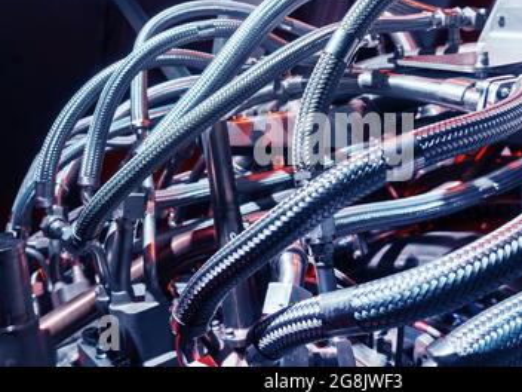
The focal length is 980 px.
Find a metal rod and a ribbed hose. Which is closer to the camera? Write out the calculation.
Metal rod: pixel (227, 221), depth ≈ 123.0 cm
Ribbed hose: pixel (340, 196), depth ≈ 93.8 cm
Comparison: 93.8 < 123.0
Closer: ribbed hose
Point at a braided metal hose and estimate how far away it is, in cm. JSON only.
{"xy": [479, 254], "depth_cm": 88.7}
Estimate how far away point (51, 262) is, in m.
1.459
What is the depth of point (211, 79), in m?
1.267
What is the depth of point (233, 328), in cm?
113.9
